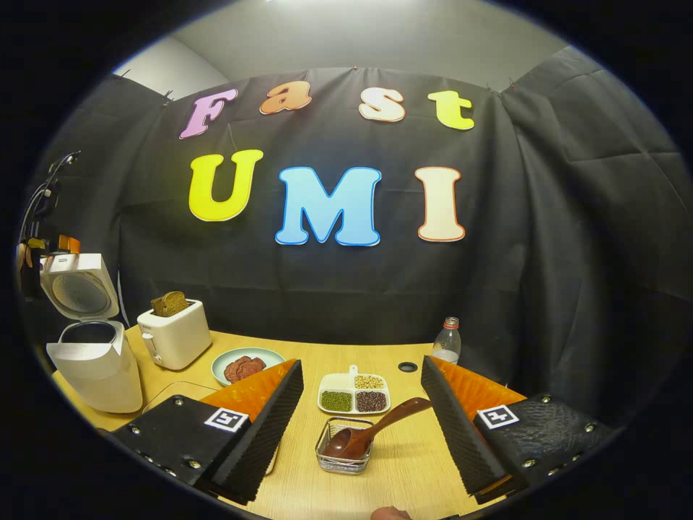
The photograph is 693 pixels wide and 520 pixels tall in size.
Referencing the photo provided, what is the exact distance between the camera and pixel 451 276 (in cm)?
70.9

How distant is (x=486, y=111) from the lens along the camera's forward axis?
644 millimetres

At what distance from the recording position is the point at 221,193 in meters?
0.735

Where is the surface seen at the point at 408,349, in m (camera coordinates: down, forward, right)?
(0.314, 0.649, 0.189)

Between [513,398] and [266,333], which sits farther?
[266,333]

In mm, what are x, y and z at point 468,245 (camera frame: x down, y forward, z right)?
(-58, 699, 408)

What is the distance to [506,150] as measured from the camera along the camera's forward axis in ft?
2.062

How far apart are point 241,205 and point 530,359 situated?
1.143 meters

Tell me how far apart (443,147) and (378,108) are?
0.977 ft

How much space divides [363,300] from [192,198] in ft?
2.586

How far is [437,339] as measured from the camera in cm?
42.3

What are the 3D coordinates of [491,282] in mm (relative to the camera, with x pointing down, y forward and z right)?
(85, 657, 484)

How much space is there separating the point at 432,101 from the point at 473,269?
0.776 meters

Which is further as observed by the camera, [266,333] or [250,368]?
[266,333]

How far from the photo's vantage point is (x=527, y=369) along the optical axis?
500 millimetres

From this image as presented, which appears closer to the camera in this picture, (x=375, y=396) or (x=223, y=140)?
(x=375, y=396)

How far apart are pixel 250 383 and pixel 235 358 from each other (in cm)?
54.6

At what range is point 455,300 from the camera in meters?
0.713

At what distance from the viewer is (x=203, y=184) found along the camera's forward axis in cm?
72.6

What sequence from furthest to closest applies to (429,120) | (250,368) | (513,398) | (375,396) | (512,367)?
1. (429,120)
2. (512,367)
3. (250,368)
4. (375,396)
5. (513,398)

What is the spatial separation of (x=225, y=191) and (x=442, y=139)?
32.37 inches

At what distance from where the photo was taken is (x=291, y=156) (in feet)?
2.348

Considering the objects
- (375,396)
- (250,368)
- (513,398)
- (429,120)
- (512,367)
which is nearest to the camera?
(513,398)
